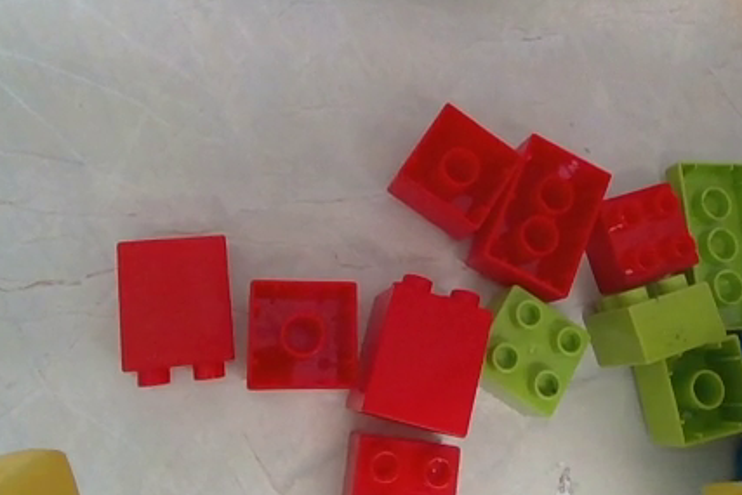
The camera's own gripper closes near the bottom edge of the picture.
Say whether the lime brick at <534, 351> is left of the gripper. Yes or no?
no
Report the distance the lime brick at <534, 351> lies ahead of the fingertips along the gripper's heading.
11.1 cm
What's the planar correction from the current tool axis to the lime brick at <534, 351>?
3.9 cm right and 5.9 cm down
